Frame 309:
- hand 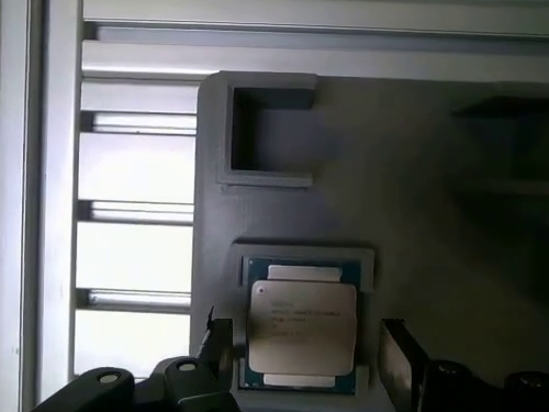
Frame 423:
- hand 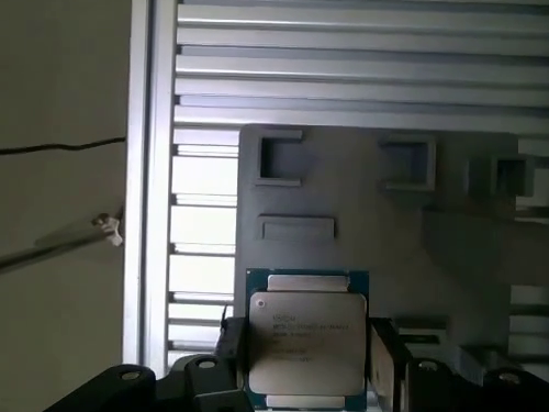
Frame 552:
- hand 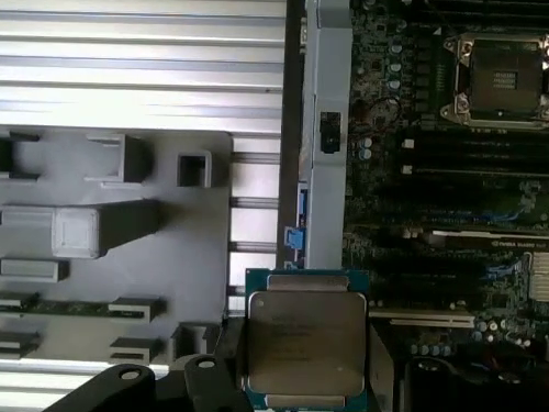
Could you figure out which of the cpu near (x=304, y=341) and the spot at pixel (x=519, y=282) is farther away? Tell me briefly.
Probably the spot at pixel (x=519, y=282).

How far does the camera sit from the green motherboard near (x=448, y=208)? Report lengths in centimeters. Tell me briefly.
About 36.0 centimetres from the camera.

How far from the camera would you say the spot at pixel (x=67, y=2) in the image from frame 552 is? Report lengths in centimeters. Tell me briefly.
Approximately 37.8 centimetres.

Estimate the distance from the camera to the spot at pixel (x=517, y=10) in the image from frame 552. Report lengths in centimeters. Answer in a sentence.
The depth is 35.1 centimetres.

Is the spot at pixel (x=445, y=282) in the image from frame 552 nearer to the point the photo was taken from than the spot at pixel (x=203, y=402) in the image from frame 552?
nope

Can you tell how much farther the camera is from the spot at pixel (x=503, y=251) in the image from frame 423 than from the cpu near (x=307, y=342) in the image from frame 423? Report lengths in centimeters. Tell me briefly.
Roughly 4.4 centimetres.

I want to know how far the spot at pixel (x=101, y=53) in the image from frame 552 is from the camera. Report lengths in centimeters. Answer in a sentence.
I'd estimate 37.9 centimetres.

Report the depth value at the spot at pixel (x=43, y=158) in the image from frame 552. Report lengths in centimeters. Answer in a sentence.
The depth is 37.9 centimetres.

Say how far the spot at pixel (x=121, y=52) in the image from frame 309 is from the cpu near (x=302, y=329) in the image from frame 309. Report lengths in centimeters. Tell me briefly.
About 14.1 centimetres.

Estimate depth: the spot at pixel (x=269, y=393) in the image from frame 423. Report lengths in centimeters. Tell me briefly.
Depth: 15.8 centimetres.

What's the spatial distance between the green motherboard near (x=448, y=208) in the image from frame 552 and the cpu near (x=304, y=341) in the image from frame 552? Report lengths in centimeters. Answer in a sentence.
It's about 24.8 centimetres.

